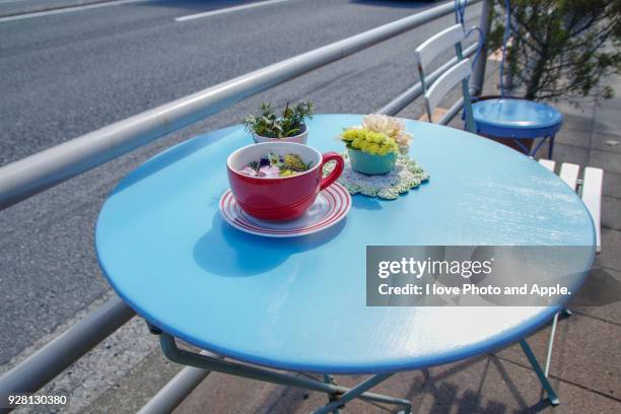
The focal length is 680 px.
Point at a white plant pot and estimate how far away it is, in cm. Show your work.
Position in the image: (288, 139)
Endpoints: (254, 139), (307, 136)
Span in pixels = √((307 - 254)² + (139 - 136)²) = 53 px
Actual span ≈ 7.5 cm
Depth = focal length × actual span / span in pixels = 680 × 7.5 / 53 = 96.2 cm
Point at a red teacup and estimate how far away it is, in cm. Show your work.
Position in the image: (281, 187)
Endpoints: (230, 187), (342, 170)
Span in pixels = √((342 - 230)² + (187 - 170)²) = 113 px
Actual span ≈ 13.1 cm
Depth = focal length × actual span / span in pixels = 680 × 13.1 / 113 = 78.8 cm
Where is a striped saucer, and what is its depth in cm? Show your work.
Position in the image: (296, 227)
Endpoints: (226, 221), (350, 207)
Span in pixels = √((350 - 226)² + (221 - 207)²) = 125 px
Actual span ≈ 15.2 cm
Depth = focal length × actual span / span in pixels = 680 × 15.2 / 125 = 82.7 cm
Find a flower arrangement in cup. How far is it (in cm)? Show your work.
Position in the image: (276, 166)
Endpoints: (239, 170), (312, 163)
Span in pixels = √((312 - 239)² + (170 - 163)²) = 73 px
Actual span ≈ 8.8 cm
Depth = focal length × actual span / span in pixels = 680 × 8.8 / 73 = 82.0 cm
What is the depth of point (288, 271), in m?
0.752
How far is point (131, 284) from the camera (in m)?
0.740
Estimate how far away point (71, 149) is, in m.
0.831
